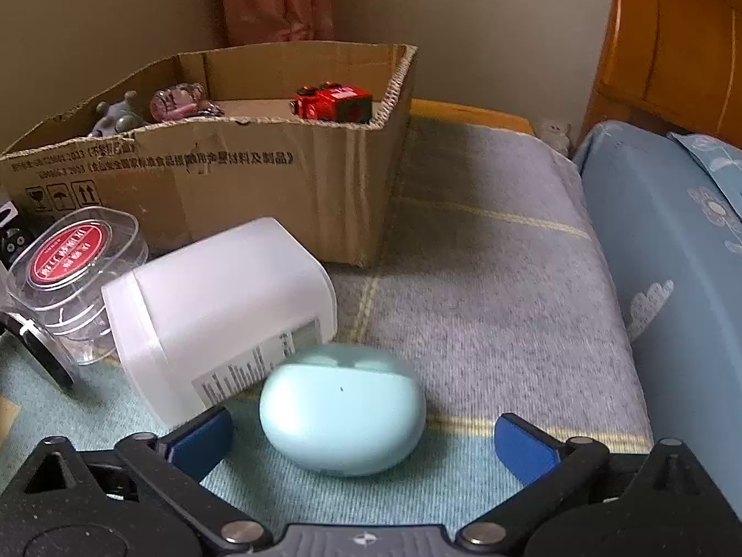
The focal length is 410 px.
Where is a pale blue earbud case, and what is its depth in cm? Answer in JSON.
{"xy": [343, 415], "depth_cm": 13.4}
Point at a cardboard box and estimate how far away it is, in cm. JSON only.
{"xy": [247, 178], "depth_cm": 17.1}
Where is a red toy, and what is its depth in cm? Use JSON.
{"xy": [332, 102], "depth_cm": 27.5}
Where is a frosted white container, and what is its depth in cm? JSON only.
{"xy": [225, 310], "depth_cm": 13.8}
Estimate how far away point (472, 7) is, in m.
0.83
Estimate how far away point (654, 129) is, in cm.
76.3
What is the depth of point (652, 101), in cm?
71.6
